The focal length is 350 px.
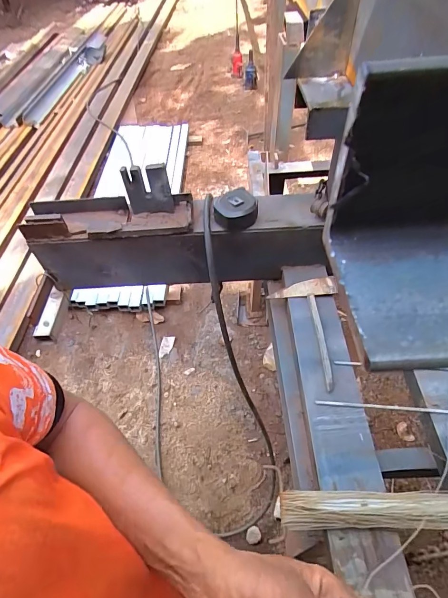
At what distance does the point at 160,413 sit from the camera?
146.2 cm

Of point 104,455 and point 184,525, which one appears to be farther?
point 104,455

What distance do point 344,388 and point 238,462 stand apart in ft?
2.836

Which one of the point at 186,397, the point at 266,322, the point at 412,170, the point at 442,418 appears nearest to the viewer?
the point at 412,170

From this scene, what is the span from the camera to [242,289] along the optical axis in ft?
5.976

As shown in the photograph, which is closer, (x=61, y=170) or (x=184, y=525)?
(x=184, y=525)

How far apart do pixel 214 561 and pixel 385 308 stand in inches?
10.94

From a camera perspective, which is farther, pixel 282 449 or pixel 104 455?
pixel 282 449

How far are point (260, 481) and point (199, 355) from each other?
1.974 feet

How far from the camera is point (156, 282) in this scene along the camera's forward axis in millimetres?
834

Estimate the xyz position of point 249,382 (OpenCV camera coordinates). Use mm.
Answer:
(116, 370, 1564)

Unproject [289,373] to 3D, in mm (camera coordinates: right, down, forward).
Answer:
(135, 154, 721)

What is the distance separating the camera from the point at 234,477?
1.302m

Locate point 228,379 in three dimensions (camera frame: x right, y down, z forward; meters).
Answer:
(0.020, 0.356, 1.558)

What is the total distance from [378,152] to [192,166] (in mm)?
2660

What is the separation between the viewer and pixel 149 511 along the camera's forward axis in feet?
1.043

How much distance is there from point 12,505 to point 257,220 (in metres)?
0.634

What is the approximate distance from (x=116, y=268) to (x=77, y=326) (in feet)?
3.721

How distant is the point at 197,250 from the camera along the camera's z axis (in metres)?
0.765

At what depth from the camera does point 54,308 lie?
0.823 meters

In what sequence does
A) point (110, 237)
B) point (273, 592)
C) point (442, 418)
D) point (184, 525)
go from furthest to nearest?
point (110, 237), point (442, 418), point (184, 525), point (273, 592)

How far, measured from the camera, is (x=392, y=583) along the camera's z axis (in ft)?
1.479

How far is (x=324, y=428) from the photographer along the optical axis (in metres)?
0.587
